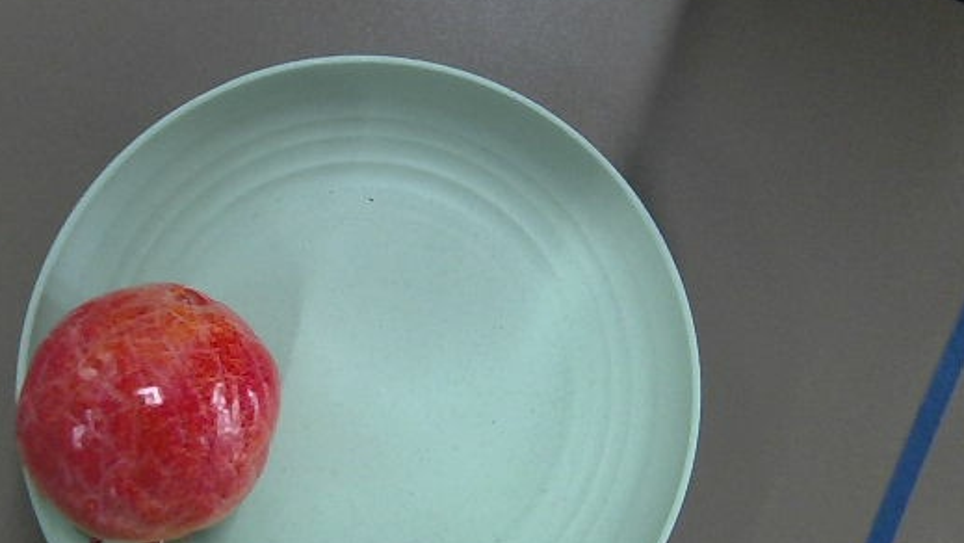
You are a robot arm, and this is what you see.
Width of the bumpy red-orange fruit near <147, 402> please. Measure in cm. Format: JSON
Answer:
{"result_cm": 7}
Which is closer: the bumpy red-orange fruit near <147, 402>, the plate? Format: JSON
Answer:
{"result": "bumpy red-orange fruit"}
